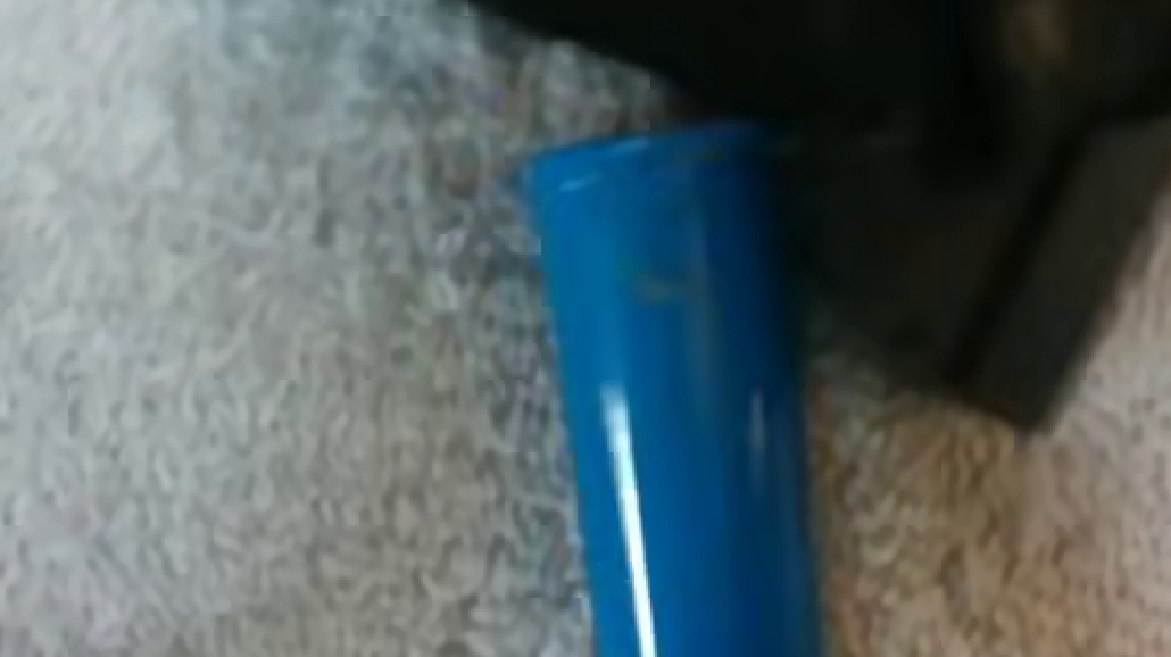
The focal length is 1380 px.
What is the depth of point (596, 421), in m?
0.085
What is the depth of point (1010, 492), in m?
0.108
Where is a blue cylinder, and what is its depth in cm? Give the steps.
Location: (658, 223)
Endpoints: (582, 532), (805, 501)
Apparent span = sqrt((805 - 582)^2 + (532 - 501)^2) = 225 px
Physical span: about 1.4 cm
Depth = focal length * physical span / apparent span = 1380 * 1.4 / 225 = 8.6 cm
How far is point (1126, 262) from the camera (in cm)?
9.5
